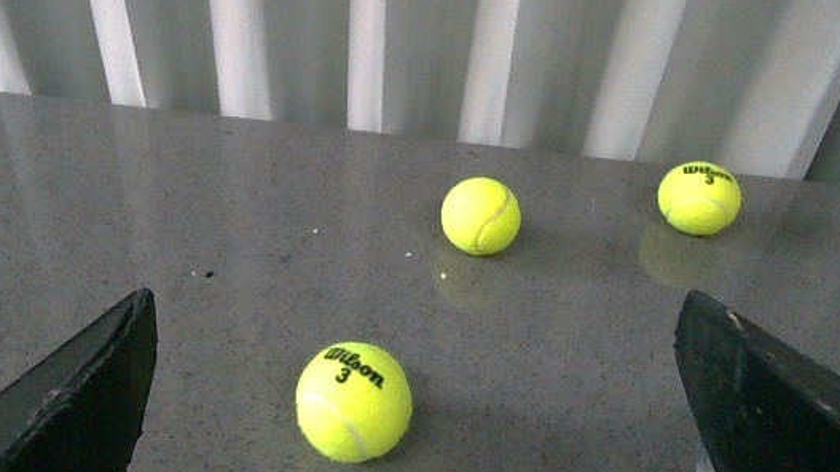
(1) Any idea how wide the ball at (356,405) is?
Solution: Around 6.6 cm.
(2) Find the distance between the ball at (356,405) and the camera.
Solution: Around 35.0 cm.
